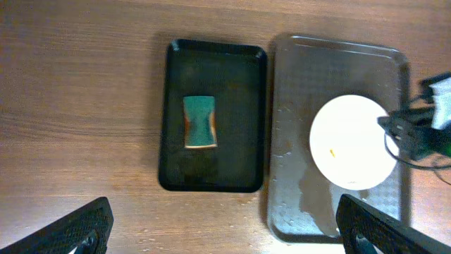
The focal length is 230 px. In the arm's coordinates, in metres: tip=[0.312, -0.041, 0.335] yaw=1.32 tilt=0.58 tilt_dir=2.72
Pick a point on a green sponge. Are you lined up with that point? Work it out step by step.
Green sponge: pixel (198, 104)
Going straight down, the gripper lands at: (205, 166)
Gap right in the image ≈ -0.016 m
Gap up in the image ≈ 0.112 m
Image right, in the arm's axes = (cos(yaw), sin(yaw)) = (cos(1.32), sin(1.32)) = (0.248, 0.969)
Image up, in the arm's axes = (-sin(yaw), cos(yaw)) = (-0.969, 0.248)
Move = gap right × image right + gap up × image up = -0.016 × (0.248, 0.969) + 0.112 × (-0.969, 0.248) = (-0.112, 0.012) m
Goal = tip + move = (0.312, -0.041) + (-0.112, 0.012) = (0.200, -0.029) m
Distance to move = √((-0.112)² + 0.012²) = 0.113 m
Lined up (within 0.02 m)? 0.113 ≥ 0.02, so no
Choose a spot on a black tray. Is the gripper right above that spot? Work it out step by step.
Black tray: pixel (216, 70)
Going straight down, the gripper lands at: (205, 166)
Gap right in the image ≈ 0.017 m
Gap up in the image ≈ 0.190 m
Image right, in the arm's axes = (cos(yaw), sin(yaw)) = (cos(1.32), sin(1.32)) = (0.248, 0.969)
Image up, in the arm's axes = (-sin(yaw), cos(yaw)) = (-0.969, 0.248)
Move = gap right × image right + gap up × image up = 0.017 × (0.248, 0.969) + 0.190 × (-0.969, 0.248) = (-0.180, 0.064) m
Goal = tip + move = (0.312, -0.041) + (-0.180, 0.064) = (0.132, 0.023) m
Distance to move = √((-0.180)² + 0.064²) = 0.191 m
Lined up (within 0.02 m)? 0.191 ≥ 0.02, so no
